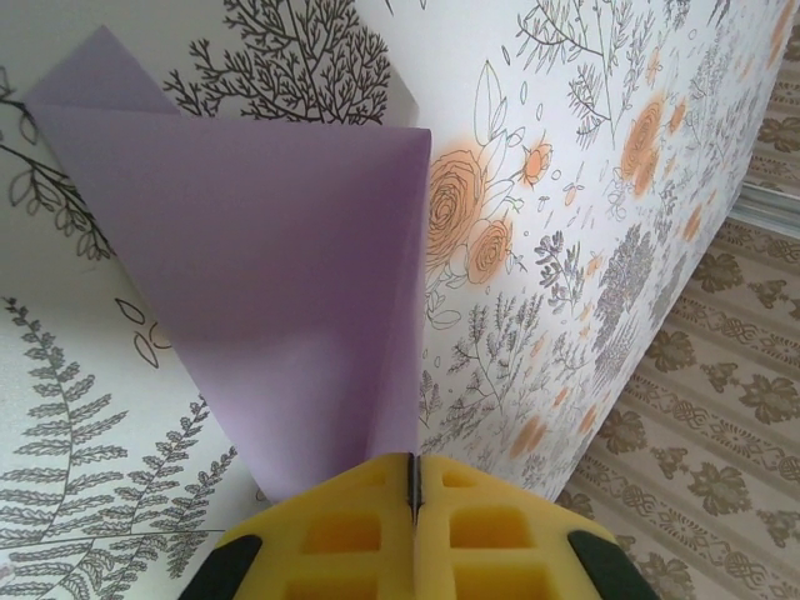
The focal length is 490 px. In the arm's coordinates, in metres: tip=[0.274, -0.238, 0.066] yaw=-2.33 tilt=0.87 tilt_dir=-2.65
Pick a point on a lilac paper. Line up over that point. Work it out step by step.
Lilac paper: at (268, 236)
Going straight down, the gripper lands at: (271, 366)
Error right in the image ≈ 0.008 m
Error up in the image ≈ 0.032 m
Image right, in the arm's axes = (cos(yaw), sin(yaw)) = (cos(-2.33), sin(-2.33)) = (-0.688, -0.725)
Image up, in the arm's axes = (-sin(yaw), cos(yaw)) = (0.725, -0.688)
Move = error right × image right + error up × image up = 0.008 × (-0.688, -0.725) + 0.032 × (0.725, -0.688) = (0.018, -0.028) m
Goal = tip + move = (0.274, -0.238) + (0.018, -0.028) = (0.292, -0.266) m
Length of the move = √(0.018² + (-0.028)²) = 0.033 m
Lined up before moving (within 0.02 m)? 0.033 ≥ 0.02, so no
